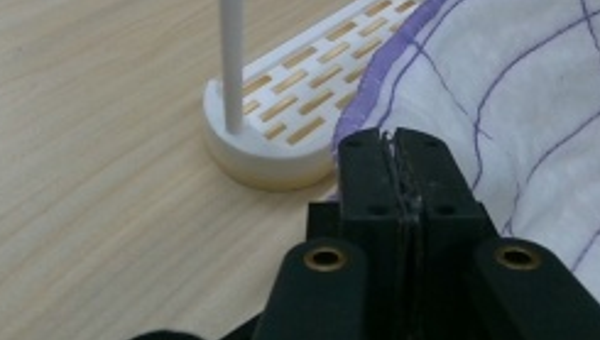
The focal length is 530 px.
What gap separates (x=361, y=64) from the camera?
0.27 m

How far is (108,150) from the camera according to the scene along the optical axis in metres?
0.24

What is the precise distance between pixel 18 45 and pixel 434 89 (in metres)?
0.22

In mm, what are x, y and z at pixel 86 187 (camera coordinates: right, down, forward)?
(-89, 7, 232)

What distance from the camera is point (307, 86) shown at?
257 millimetres

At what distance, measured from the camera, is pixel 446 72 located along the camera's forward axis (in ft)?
0.61

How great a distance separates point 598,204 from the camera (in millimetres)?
232

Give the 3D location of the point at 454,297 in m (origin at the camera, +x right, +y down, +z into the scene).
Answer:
(0.022, 0.018, 0.077)

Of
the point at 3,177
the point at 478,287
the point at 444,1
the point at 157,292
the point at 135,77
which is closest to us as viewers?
the point at 478,287

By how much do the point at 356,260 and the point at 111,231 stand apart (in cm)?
17.2

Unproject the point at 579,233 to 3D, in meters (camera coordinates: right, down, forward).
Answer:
(0.122, 0.028, 0.224)

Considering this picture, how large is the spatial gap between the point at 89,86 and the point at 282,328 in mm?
236

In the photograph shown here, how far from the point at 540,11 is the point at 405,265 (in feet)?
0.57

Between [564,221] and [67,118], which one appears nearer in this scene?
[564,221]

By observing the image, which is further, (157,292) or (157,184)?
(157,184)

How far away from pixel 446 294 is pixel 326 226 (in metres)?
0.02

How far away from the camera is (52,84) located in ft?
0.87

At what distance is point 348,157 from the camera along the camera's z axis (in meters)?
0.10

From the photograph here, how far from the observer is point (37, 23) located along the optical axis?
0.29 metres

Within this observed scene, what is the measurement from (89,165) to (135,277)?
2.33 inches

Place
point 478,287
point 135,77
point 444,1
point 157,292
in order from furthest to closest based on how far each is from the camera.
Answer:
point 135,77 > point 157,292 > point 444,1 > point 478,287

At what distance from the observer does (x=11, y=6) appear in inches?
11.67

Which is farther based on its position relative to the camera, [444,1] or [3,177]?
[3,177]
